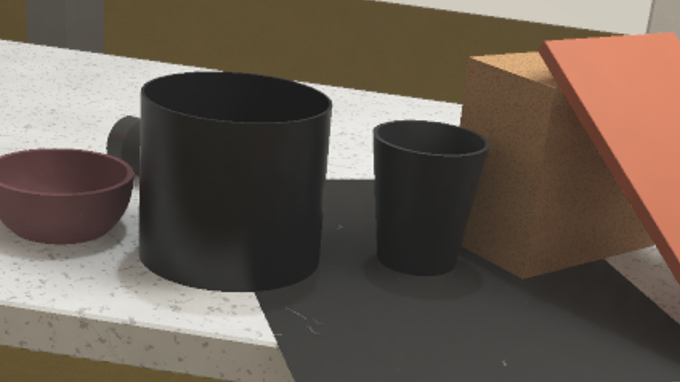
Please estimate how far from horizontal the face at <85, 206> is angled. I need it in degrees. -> 85
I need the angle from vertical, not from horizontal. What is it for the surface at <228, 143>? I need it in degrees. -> 0
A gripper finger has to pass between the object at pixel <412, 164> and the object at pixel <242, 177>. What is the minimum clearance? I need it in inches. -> 1
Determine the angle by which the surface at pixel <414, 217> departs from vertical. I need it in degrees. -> 8
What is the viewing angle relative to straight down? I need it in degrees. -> 70
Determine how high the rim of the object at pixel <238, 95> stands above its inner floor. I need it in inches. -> 4
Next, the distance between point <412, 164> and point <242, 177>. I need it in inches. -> 4
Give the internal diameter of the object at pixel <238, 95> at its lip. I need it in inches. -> 4
